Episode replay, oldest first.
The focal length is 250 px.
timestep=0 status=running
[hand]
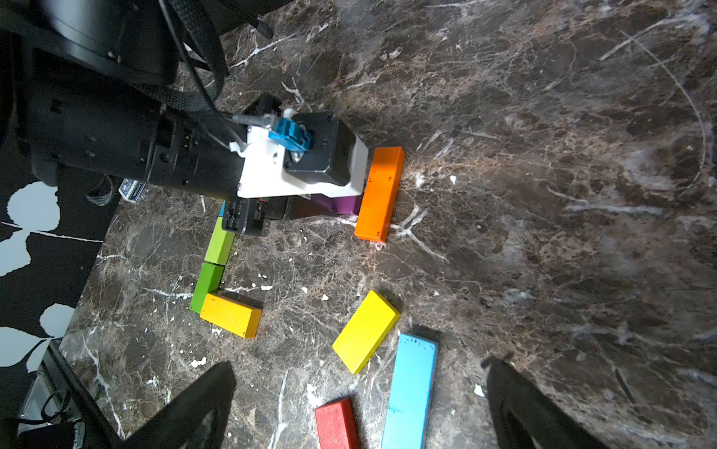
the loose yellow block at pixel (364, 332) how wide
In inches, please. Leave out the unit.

1.3

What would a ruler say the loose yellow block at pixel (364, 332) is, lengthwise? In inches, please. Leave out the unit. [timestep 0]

2.5

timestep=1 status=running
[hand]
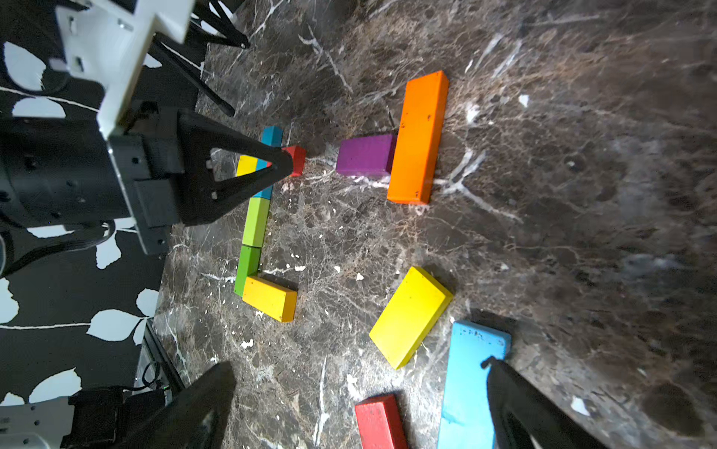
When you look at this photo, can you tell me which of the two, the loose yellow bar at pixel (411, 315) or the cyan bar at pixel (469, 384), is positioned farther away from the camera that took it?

loose yellow bar

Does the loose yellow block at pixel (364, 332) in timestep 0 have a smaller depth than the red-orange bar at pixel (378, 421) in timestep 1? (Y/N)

N.

